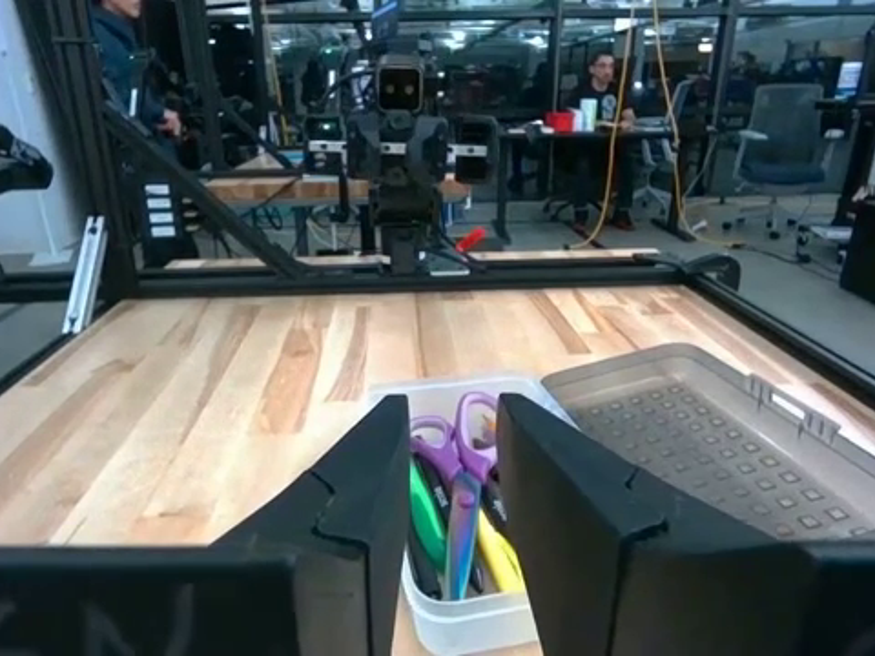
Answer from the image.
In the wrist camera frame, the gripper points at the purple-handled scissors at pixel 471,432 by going down.
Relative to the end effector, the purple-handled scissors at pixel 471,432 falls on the right.
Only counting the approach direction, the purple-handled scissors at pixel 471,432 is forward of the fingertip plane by 292 millimetres.
